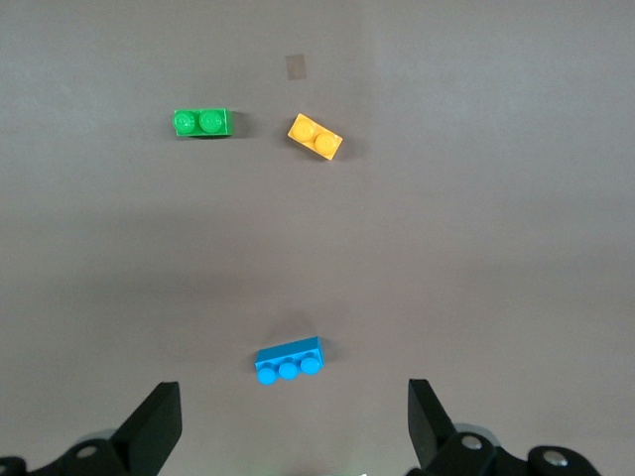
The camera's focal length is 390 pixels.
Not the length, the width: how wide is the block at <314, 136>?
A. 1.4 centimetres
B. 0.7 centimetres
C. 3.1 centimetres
C
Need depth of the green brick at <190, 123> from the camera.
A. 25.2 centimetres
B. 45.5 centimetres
B
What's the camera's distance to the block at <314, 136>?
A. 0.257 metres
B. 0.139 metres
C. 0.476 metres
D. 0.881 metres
C
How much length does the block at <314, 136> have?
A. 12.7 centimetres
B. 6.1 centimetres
B
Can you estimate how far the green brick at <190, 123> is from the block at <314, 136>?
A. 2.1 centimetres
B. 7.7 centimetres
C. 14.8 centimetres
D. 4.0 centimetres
C
